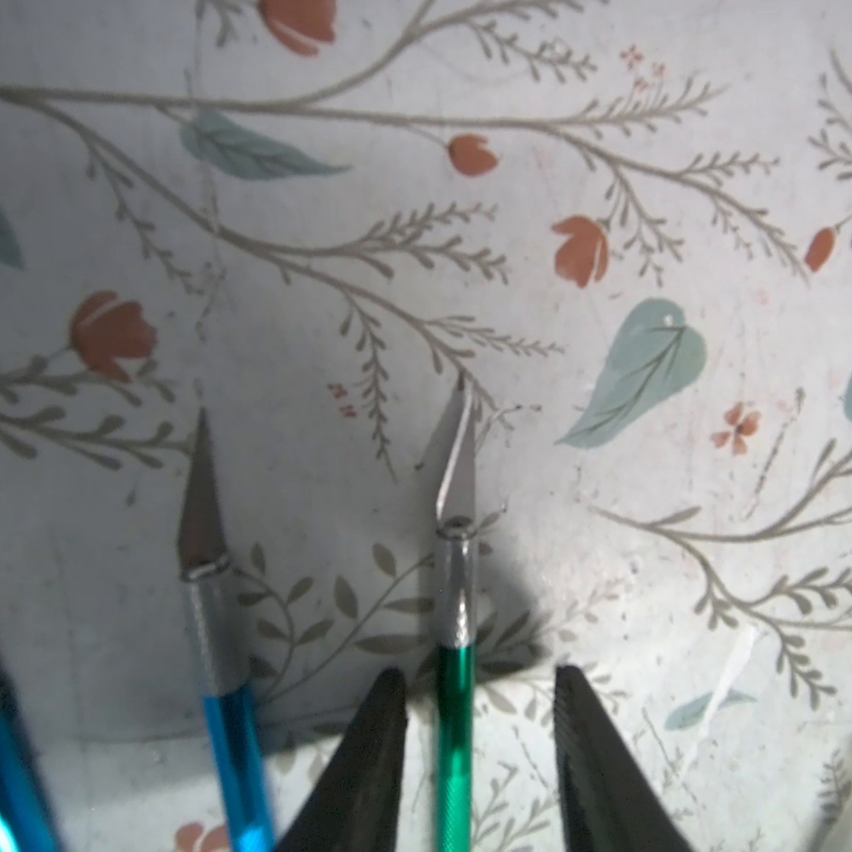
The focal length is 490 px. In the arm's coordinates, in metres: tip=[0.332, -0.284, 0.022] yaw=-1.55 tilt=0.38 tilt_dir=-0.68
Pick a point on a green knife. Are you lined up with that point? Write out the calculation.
Green knife: at (454, 733)
Spot straight below the gripper: (473, 687)
Offset right in the image ≈ -0.004 m
Offset up in the image ≈ -0.008 m
Image right, in the arm's axes = (cos(yaw), sin(yaw)) = (cos(-1.55), sin(-1.55)) = (0.021, -1.000)
Image up, in the arm's axes = (-sin(yaw), cos(yaw)) = (1.000, 0.021)
Move = offset right × image right + offset up × image up = -0.004 × (0.021, -1.000) + (-0.008) × (1.000, 0.021) = (-0.008, 0.004) m
Target = tip + move = (0.332, -0.284) + (-0.008, 0.004) = (0.324, -0.280) m
Length of the move = √((-0.008)² + 0.004²) = 0.009 m
Lined up (within 0.02 m)? 0.009 < 0.02, so yes
